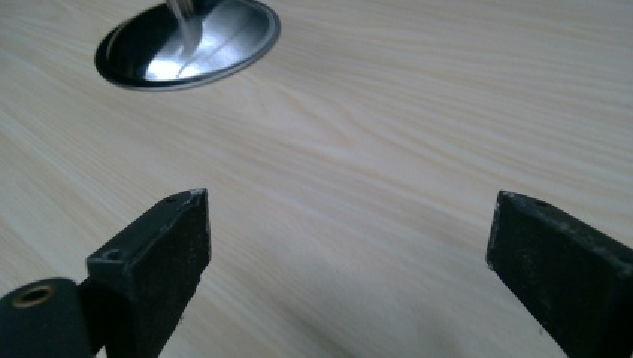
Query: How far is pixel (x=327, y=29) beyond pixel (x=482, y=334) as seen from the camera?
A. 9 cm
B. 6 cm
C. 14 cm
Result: C.
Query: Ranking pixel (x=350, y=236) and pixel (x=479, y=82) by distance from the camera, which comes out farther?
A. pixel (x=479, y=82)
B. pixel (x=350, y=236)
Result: A.
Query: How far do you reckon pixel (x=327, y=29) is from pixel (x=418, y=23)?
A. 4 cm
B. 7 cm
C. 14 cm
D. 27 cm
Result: B.
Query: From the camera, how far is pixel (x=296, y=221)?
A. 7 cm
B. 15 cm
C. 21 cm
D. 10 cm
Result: B.
